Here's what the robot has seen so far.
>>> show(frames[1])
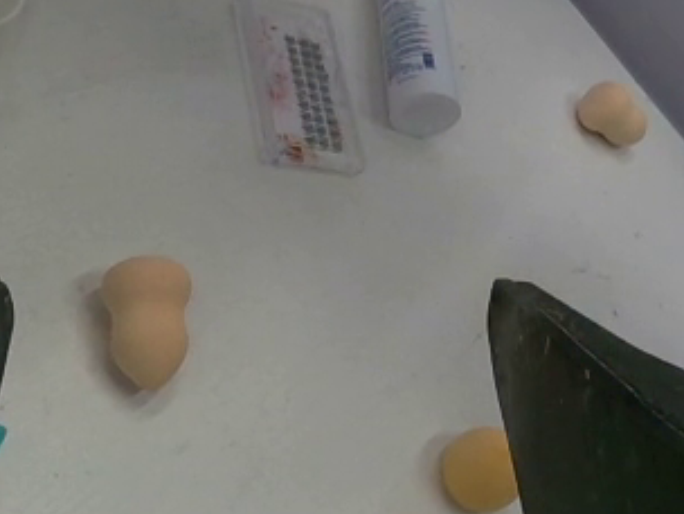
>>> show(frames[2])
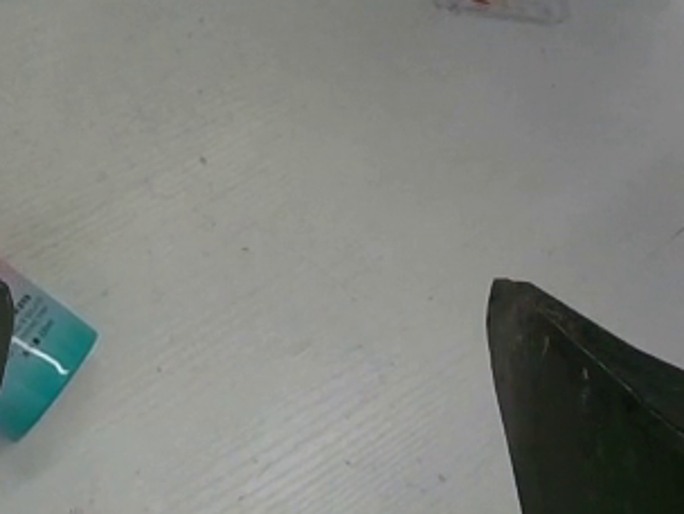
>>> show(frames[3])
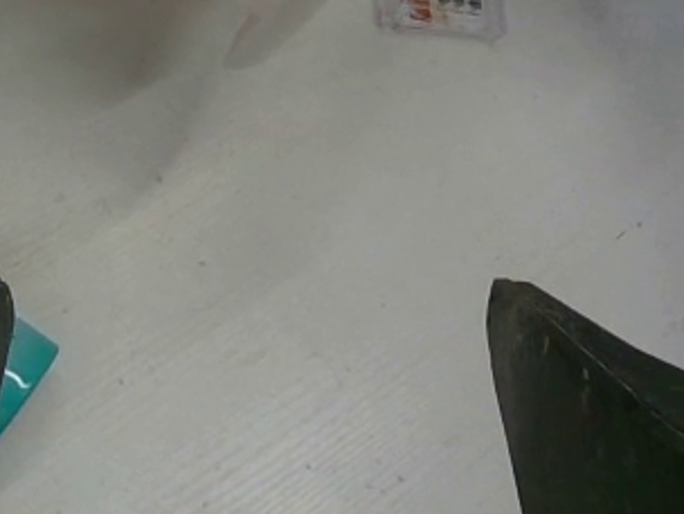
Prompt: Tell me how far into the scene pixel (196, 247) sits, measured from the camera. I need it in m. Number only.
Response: 0.358

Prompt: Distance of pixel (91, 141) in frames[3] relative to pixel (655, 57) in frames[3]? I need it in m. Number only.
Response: 0.311

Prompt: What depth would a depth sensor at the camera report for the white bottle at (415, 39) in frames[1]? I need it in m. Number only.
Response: 0.547

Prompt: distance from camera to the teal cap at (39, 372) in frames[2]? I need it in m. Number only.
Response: 0.268

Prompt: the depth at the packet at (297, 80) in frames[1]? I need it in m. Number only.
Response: 0.528

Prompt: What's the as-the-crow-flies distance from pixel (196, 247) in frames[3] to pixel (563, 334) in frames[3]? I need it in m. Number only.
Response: 0.257

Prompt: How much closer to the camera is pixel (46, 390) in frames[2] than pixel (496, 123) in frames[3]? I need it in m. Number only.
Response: 0.164

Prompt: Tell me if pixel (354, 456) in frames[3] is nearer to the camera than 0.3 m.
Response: no

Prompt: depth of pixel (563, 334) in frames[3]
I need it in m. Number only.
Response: 0.116

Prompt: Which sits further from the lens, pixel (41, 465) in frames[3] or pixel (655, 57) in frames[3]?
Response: pixel (655, 57) in frames[3]

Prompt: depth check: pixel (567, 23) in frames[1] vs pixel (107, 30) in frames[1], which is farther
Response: pixel (567, 23) in frames[1]

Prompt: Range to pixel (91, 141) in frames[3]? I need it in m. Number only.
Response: 0.347

